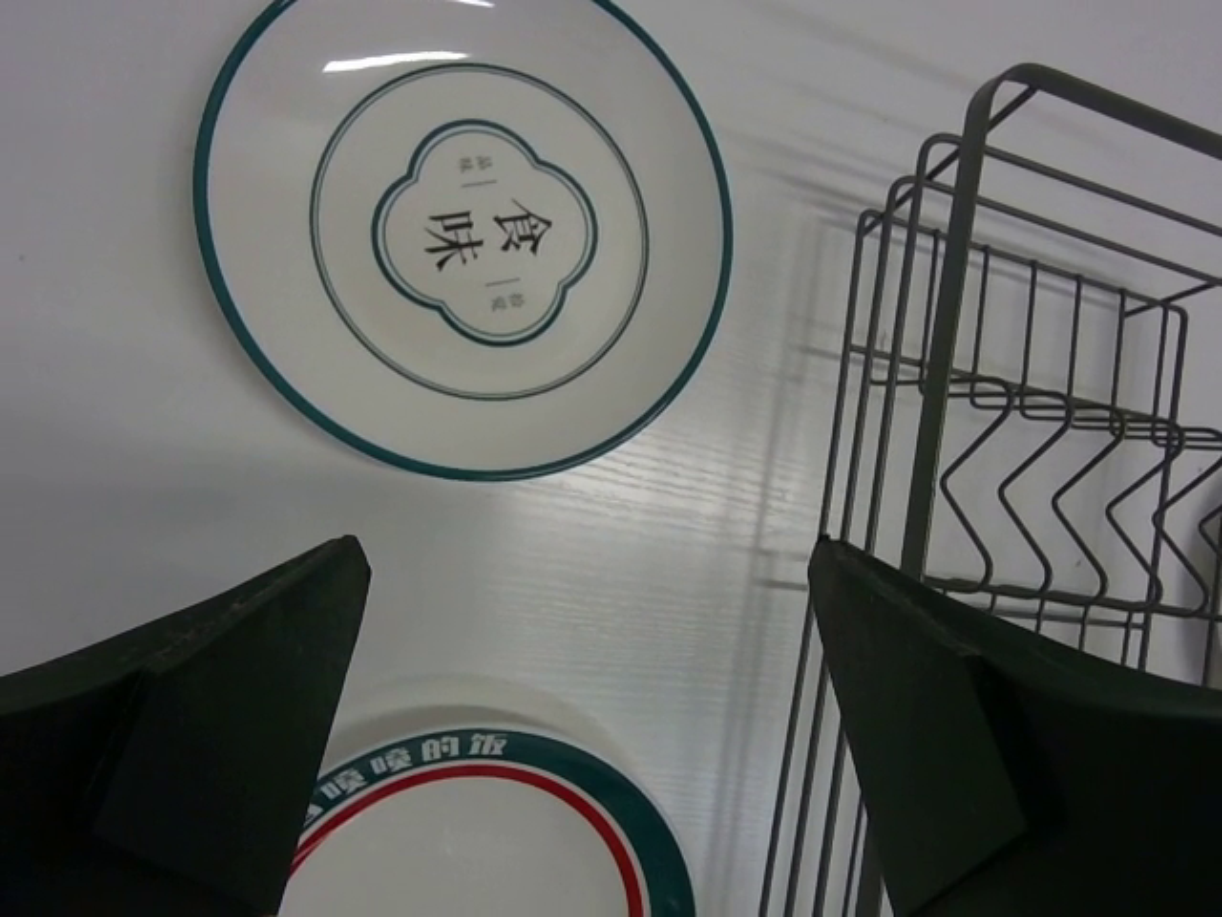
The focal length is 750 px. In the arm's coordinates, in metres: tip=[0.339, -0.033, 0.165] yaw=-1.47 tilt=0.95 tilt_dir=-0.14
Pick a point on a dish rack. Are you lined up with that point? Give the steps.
Dish rack: pixel (1012, 419)
Where the gripper would land if lowered straight down: (473, 523)
Offset right in the image ≈ 0.272 m
Offset up in the image ≈ 0.048 m
Image right, in the arm's axes = (cos(yaw), sin(yaw)) = (cos(-1.47), sin(-1.47)) = (0.101, -0.995)
Image up, in the arm's axes = (-sin(yaw), cos(yaw)) = (0.995, 0.101)
Move = offset right × image right + offset up × image up = 0.272 × (0.101, -0.995) + 0.048 × (0.995, 0.101) = (0.075, -0.266) m
Goal = tip + move = (0.339, -0.033) + (0.075, -0.266) = (0.414, -0.299) m
Distance to move = √(0.075² + (-0.266)²) = 0.276 m
Lined up (within 0.02 m)? 0.276 ≥ 0.02, so no
